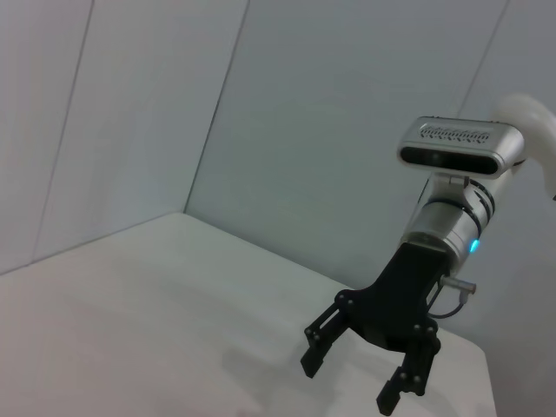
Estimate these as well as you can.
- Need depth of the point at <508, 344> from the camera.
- I'd estimate 879 mm.
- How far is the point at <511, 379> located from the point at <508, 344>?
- ~61 mm
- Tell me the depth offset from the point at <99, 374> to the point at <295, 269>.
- About 417 mm.
